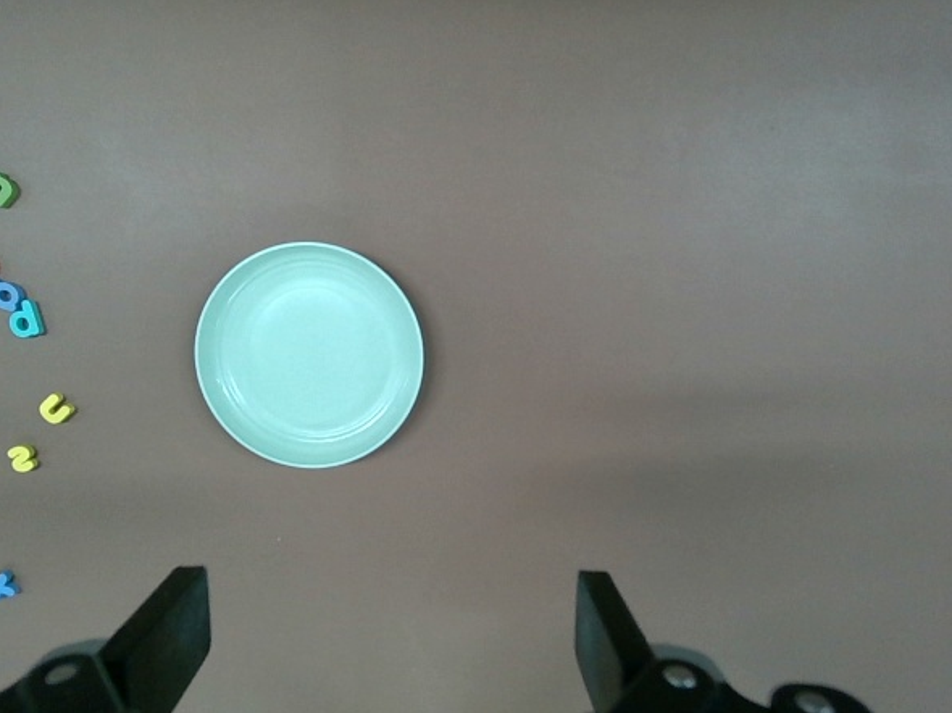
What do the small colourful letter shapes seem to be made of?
Plastic or foam
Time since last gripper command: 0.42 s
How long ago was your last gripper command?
0.42 s ago
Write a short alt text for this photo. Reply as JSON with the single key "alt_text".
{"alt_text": "A round mint-green plate on a plain grey-brown surface, with colourful letter shapes along the left edge and two dark gripper fingers at the bottom."}
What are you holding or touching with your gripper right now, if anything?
Your gripper is open and isn't holding anything.
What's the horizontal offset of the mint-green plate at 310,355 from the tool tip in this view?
left by 102 millimeters
